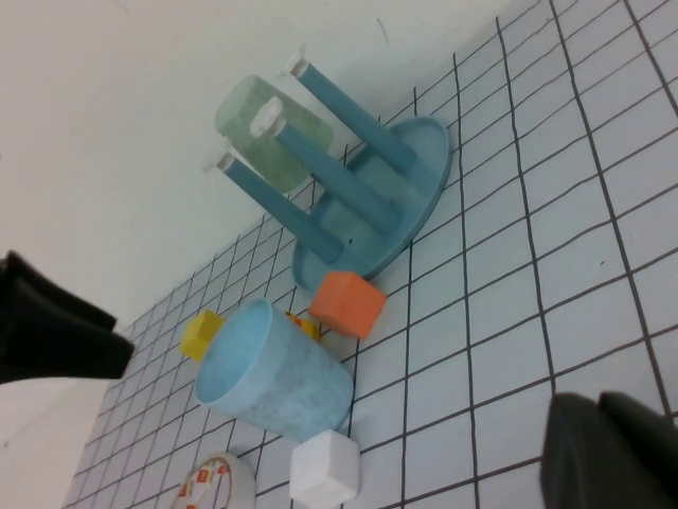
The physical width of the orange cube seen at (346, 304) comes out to four centimetres.
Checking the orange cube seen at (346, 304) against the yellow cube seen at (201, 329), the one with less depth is the orange cube.
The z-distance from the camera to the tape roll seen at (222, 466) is forty-three centimetres.
